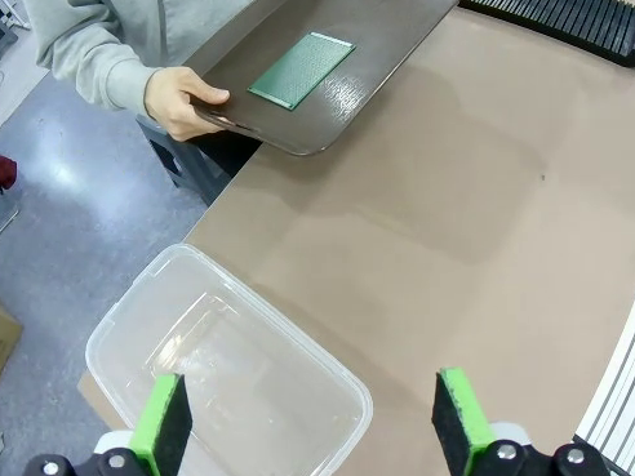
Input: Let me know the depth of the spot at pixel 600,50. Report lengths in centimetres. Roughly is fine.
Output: 65 centimeters
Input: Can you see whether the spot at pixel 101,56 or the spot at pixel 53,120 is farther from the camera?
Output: the spot at pixel 53,120
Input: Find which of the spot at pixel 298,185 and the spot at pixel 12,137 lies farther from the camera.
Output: the spot at pixel 12,137
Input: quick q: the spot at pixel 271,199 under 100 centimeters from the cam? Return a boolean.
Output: true
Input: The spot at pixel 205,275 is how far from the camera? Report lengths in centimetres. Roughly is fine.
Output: 57 centimeters
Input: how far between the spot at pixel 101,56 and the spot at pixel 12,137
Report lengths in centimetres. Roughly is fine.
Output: 248 centimeters
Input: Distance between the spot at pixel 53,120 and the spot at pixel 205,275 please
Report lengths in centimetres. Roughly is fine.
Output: 236 centimeters
